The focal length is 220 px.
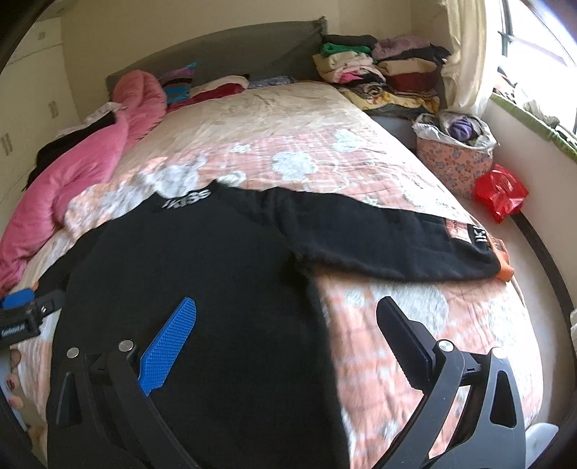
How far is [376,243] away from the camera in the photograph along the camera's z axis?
10.56 inches

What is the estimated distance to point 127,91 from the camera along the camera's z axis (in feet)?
3.57

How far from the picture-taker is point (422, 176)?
1.263 ft

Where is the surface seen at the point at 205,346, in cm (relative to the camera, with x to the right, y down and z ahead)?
(-8.2, 11.1, 19.5)

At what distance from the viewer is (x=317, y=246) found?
0.27m

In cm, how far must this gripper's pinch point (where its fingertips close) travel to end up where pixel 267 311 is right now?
9.9

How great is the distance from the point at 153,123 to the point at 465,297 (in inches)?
59.44

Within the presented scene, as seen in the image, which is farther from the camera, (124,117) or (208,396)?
(124,117)

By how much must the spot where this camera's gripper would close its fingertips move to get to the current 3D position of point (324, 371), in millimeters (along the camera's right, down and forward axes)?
(32, 79, 34)

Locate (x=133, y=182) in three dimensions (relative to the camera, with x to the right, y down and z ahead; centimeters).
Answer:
(-42.3, -15.1, 49.6)

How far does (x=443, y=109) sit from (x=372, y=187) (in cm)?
140.5

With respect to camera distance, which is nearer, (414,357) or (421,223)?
(414,357)

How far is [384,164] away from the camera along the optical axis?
1.370 feet

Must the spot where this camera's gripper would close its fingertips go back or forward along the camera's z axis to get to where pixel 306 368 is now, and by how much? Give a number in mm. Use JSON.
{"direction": "forward", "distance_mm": 40}

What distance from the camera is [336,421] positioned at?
131 millimetres

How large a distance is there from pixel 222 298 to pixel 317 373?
0.13 metres

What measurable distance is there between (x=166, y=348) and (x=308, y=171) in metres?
0.40

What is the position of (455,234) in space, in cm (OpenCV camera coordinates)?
(25.0, -0.4, 25.8)

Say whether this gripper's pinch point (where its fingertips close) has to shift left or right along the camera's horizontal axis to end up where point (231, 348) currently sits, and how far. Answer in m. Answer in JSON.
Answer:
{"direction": "left", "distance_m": 0.055}

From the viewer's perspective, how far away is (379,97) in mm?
1151

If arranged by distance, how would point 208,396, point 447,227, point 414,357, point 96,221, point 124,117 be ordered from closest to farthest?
point 414,357, point 208,396, point 447,227, point 96,221, point 124,117

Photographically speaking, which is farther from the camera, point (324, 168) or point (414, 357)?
point (324, 168)

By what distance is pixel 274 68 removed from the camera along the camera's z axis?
4.730 ft

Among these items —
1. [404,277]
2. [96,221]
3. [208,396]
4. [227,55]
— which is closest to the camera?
[208,396]

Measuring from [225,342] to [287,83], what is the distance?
174.9 centimetres

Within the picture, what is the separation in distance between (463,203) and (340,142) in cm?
101.5

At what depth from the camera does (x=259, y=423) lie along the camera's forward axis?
0.14 m
